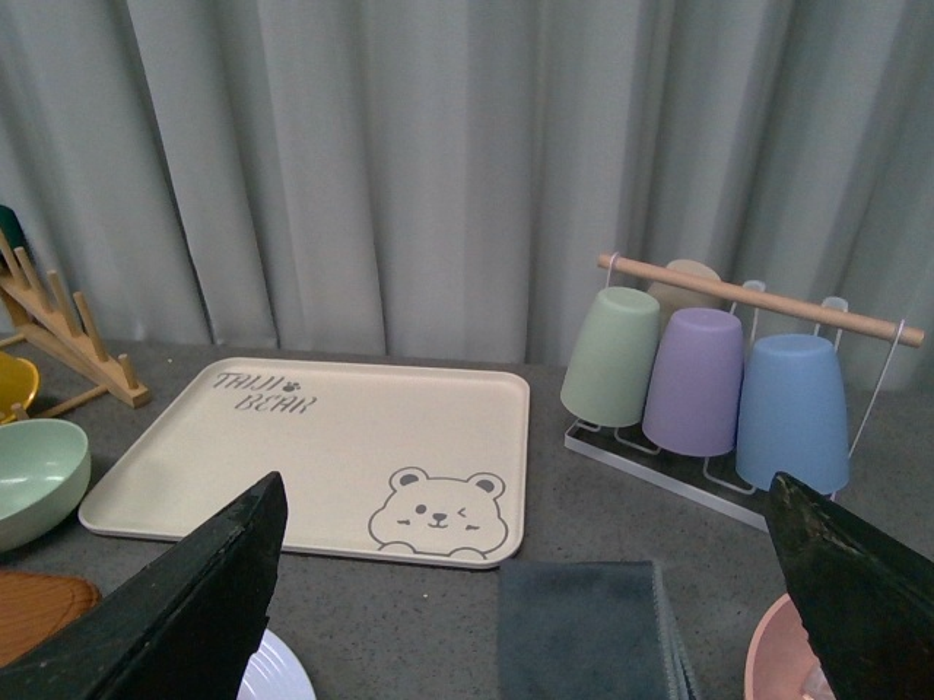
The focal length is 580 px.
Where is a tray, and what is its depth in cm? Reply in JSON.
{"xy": [337, 439], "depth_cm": 57.9}
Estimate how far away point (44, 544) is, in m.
0.47
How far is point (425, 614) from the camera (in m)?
0.41
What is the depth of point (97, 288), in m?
0.72
